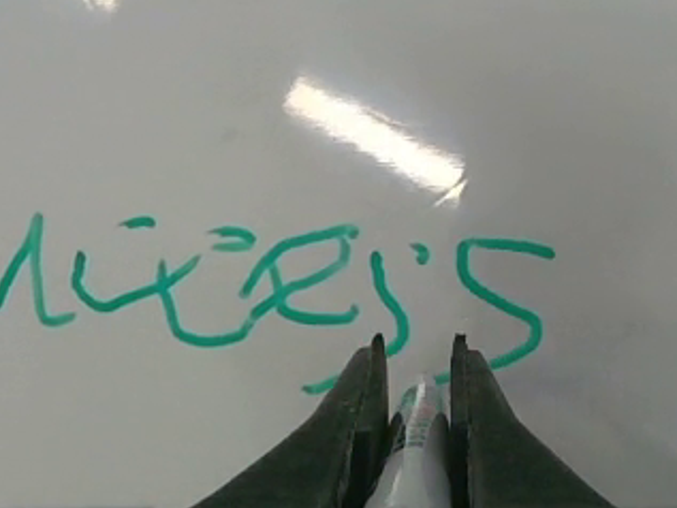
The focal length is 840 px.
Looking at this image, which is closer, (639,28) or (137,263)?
(639,28)

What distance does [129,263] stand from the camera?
209 mm

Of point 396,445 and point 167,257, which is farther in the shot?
point 167,257

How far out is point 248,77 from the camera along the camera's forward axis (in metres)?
0.188

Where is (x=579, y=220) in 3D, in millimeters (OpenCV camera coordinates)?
(51, -7, 173)

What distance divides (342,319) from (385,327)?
1.0 centimetres

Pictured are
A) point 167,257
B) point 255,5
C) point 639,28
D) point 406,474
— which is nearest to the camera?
point 406,474

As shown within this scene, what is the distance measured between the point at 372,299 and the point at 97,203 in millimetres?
70

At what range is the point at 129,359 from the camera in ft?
0.710

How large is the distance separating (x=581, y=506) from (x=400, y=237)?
113 millimetres

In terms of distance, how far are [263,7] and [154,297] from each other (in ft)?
0.243

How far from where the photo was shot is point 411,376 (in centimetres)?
19.5

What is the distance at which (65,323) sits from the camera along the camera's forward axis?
21.9cm

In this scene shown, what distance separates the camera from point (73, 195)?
209mm

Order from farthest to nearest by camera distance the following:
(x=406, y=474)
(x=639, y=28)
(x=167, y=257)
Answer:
1. (x=167, y=257)
2. (x=639, y=28)
3. (x=406, y=474)

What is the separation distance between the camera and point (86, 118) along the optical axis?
0.202 m

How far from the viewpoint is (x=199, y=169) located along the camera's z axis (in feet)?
0.648

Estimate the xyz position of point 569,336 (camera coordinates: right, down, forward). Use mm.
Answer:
(51, 18, 180)

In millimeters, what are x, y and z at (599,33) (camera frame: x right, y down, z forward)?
(52, -44, 163)

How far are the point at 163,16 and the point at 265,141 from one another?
1.38 inches

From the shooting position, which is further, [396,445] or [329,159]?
[329,159]

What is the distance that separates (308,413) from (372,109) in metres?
0.075

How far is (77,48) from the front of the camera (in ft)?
0.650
